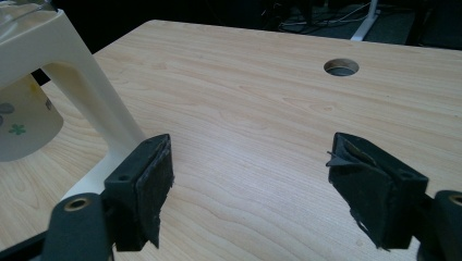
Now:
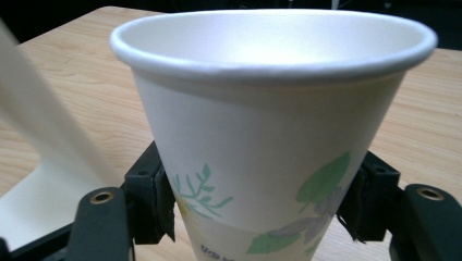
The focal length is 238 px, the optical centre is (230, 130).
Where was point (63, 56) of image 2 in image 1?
[119, 66]
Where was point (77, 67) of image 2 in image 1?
[130, 76]
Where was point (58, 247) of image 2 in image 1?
on the gripper
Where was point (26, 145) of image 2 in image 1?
[97, 138]
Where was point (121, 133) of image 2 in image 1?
[164, 130]
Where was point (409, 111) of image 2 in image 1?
[409, 112]
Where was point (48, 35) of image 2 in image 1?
[107, 49]
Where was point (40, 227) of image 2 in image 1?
hidden
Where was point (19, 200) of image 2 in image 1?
[97, 177]
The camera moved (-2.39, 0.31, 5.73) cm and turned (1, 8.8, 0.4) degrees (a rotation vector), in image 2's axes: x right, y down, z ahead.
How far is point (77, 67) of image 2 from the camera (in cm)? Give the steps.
Match in image 1: (130, 76)
Lens distortion: small
Corrected for the turn = (130, 76) rotated by (-1, -8.8, -0.4) degrees = (84, 77)
Parallax in y = 77 - 67 = 10 px
Pixels from centre = 77 - 130 = -53 px
Depth = (focal length * move down - pixels from centre * move ahead) / parallax = (238 * 0.31 - (-53) * 5.73) / 10 = (73.78 - (-303.69)) / 10 = 377.47 / 10 = 37.7 cm
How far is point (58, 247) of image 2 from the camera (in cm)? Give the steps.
Match in image 1: it moves with the camera, so can't triangulate
Estimated depth: about 6.1 cm
